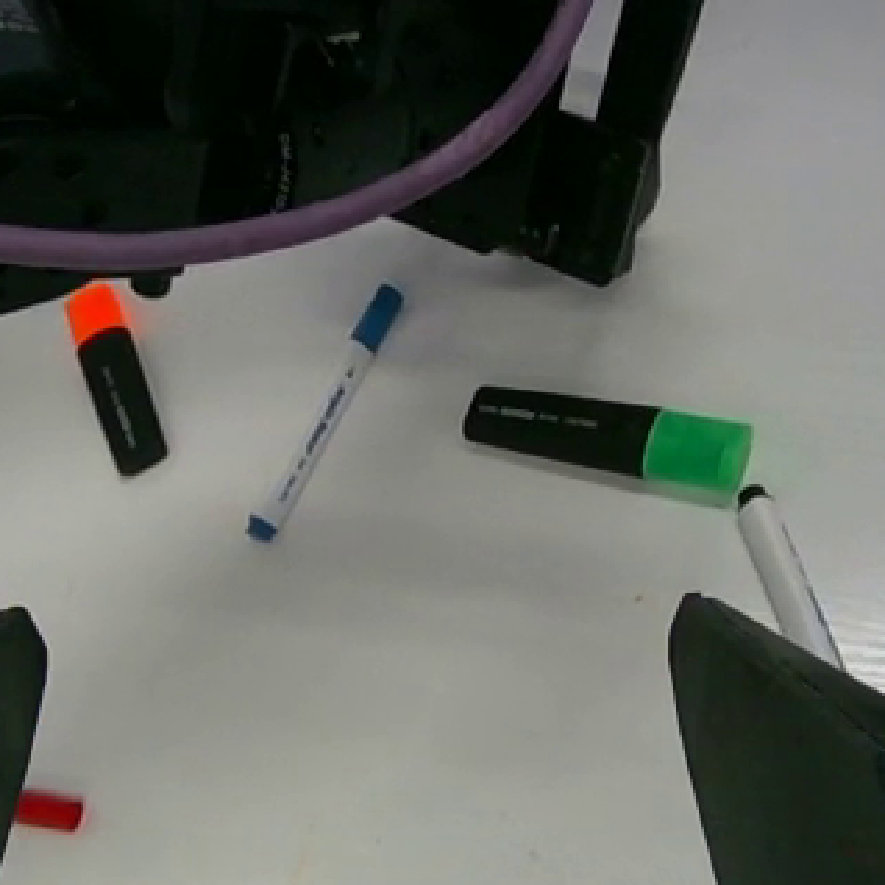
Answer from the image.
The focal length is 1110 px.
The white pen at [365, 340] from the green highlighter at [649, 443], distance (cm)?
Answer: 13.5 cm.
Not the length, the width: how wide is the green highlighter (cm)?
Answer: 2.6 cm.
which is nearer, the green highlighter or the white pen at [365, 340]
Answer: The green highlighter.
